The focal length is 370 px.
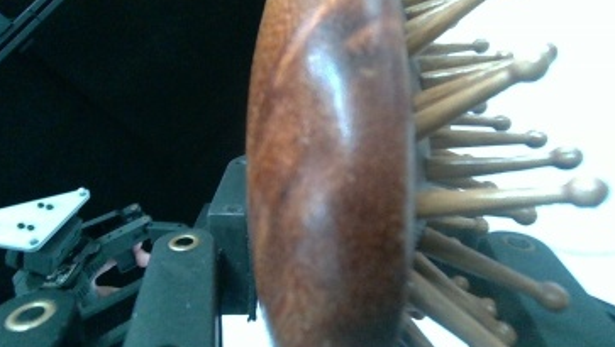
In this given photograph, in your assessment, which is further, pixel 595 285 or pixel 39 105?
pixel 39 105

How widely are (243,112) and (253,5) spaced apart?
344 mm

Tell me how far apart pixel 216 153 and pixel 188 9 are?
1.511 feet

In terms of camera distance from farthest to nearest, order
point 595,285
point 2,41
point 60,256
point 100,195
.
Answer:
point 100,195 → point 2,41 → point 60,256 → point 595,285

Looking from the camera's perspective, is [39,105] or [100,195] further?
[100,195]

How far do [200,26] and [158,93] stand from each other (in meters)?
0.242

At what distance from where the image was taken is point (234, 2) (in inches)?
43.68

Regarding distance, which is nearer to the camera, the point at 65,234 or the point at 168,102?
the point at 65,234

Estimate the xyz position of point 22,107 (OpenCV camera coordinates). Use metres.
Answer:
(-0.761, -0.176, 0.942)

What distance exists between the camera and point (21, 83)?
3.030 ft

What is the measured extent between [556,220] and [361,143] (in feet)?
0.767

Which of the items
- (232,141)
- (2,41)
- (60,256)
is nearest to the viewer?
(60,256)

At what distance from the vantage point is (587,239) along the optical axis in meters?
0.230

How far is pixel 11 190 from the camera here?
3.211 feet

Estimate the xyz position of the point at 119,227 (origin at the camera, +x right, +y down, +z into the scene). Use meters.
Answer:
(-0.174, 0.050, 0.334)

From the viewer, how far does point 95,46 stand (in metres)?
0.979

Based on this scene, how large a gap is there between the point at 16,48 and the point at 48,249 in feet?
2.947

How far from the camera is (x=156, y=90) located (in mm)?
1095

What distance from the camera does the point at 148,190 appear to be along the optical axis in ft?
3.861

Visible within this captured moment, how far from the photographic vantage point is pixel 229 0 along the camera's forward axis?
1101 millimetres

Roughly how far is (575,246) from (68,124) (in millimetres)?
1161

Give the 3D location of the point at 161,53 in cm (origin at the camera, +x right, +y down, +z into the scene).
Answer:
(-43.3, -35.7, 106.4)

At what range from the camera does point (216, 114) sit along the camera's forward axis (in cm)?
120.9
